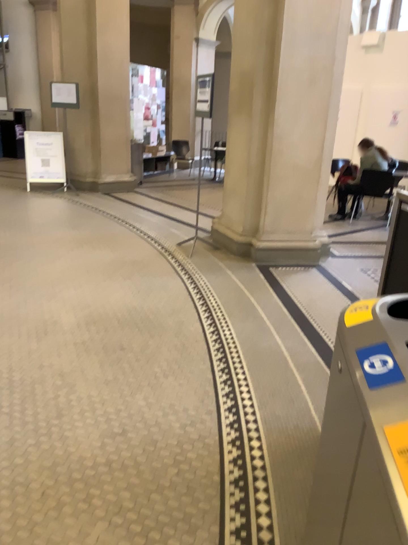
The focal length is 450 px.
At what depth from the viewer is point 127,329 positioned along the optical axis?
318 centimetres

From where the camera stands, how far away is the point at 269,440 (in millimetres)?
2152

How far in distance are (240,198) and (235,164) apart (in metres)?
0.37

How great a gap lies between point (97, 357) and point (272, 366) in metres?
1.09

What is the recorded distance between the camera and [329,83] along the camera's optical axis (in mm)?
4270

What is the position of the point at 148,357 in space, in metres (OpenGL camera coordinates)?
(-0.35, -0.55, -2.84)

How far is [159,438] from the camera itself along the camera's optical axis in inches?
84.5

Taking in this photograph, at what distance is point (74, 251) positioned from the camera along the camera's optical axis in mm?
4758

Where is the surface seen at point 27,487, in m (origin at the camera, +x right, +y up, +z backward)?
(-0.73, -0.89, -1.85)

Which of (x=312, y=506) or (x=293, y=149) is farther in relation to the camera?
(x=293, y=149)

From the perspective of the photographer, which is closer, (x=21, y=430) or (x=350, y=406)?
(x=350, y=406)

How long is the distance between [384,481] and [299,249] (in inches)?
166

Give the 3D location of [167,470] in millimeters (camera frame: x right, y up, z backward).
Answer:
(-161, -870, -1962)

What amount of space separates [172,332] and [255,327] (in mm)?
612

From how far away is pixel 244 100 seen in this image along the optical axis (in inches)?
183

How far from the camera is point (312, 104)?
4348 mm

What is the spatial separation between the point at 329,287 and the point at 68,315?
92.0 inches

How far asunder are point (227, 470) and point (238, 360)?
0.95m

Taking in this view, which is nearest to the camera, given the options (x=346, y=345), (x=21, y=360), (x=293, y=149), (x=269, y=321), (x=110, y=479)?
(x=346, y=345)

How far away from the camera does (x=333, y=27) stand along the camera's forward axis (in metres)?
4.11

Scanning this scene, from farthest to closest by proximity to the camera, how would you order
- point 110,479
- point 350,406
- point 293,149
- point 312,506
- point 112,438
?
point 293,149, point 112,438, point 110,479, point 312,506, point 350,406

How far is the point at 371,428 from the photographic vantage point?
76cm

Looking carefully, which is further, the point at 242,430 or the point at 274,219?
the point at 274,219
